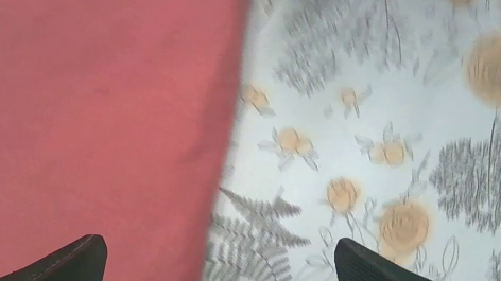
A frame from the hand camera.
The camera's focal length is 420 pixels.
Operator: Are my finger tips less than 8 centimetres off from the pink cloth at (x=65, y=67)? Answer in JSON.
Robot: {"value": false}
